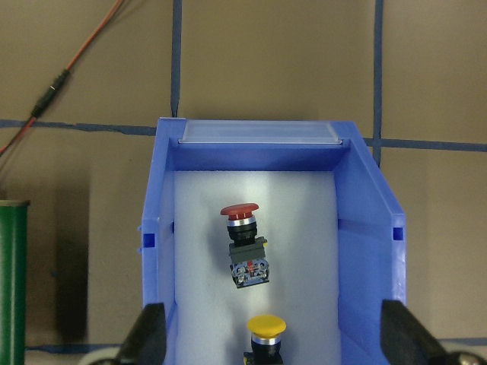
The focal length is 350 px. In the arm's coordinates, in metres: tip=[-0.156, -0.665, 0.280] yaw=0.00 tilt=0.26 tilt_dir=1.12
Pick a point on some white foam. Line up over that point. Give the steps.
White foam: at (297, 214)
Where the gripper would land: (235, 264)
Offset right in the picture ≈ 0.076 m
Offset up in the picture ≈ 0.050 m
Picture right, in the arm's axes = (cos(yaw), sin(yaw)) = (cos(0.00), sin(0.00)) = (1.000, 0.000)
Picture up, in the arm's axes = (-sin(yaw), cos(yaw)) = (0.000, 1.000)
Move = offset right × picture right + offset up × picture up = 0.076 × (1.000, 0.000) + 0.050 × (0.000, 1.000) = (0.076, 0.050) m
Goal = tip + move = (-0.156, -0.665) + (0.076, 0.050) = (-0.080, -0.615) m
Length of the move = √(0.076² + 0.050²) = 0.091 m
Already lined up (within 0.02 m)? 0.091 ≥ 0.02, so no
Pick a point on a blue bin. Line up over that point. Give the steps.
Blue bin: at (188, 144)
Where the gripper would land: (235, 264)
Offset right in the picture ≈ -0.046 m
Offset up in the picture ≈ 0.121 m
Picture right, in the arm's axes = (cos(yaw), sin(yaw)) = (cos(0.00), sin(0.00)) = (1.000, 0.000)
Picture up, in the arm's axes = (-sin(yaw), cos(yaw)) = (0.000, 1.000)
Move = offset right × picture right + offset up × picture up = -0.046 × (1.000, 0.000) + 0.121 × (0.000, 1.000) = (-0.046, 0.121) m
Goal = tip + move = (-0.156, -0.665) + (-0.046, 0.121) = (-0.202, -0.544) m
Length of the move = √((-0.046)² + 0.121²) = 0.129 m
Already lined up (within 0.02 m)? 0.129 ≥ 0.02, so no
